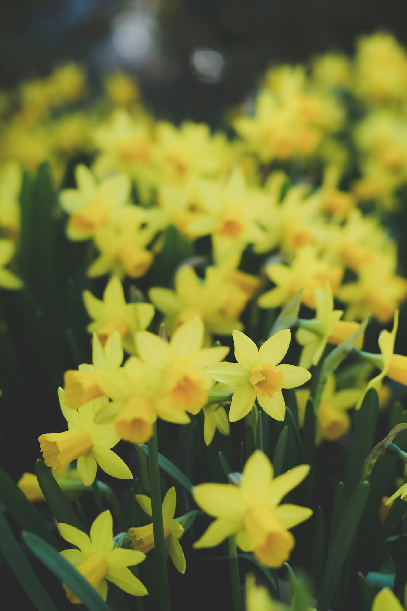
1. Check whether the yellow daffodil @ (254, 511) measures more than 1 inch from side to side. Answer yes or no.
yes
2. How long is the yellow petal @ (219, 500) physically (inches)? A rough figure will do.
1 inch
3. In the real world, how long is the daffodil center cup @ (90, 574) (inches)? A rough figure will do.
1 inch
